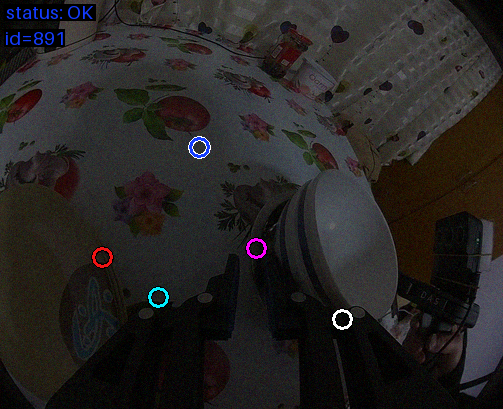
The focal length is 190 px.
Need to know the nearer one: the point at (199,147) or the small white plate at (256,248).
The small white plate at (256,248) is in front.

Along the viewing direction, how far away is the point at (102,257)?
0.081 metres from the camera.

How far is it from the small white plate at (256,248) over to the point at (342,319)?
0.075 metres

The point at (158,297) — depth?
Maybe 0.116 metres.

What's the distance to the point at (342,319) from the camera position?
Maybe 0.065 metres.

